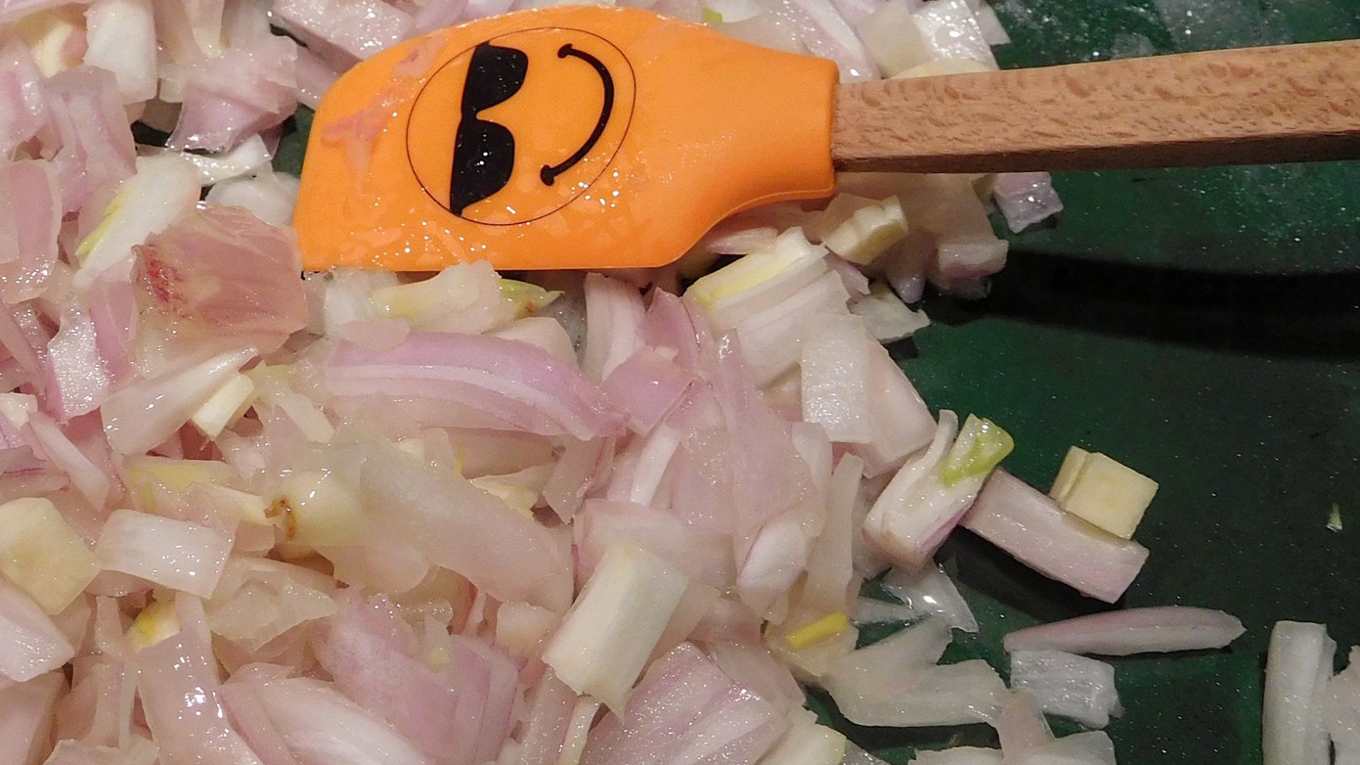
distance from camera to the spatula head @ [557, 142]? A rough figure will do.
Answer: About 22 cm
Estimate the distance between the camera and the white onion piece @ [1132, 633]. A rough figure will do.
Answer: About 21 cm
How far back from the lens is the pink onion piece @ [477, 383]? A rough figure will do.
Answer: About 20 cm
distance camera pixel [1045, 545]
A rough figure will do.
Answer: About 21 cm
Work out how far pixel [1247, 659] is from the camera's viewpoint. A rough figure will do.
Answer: About 21 cm
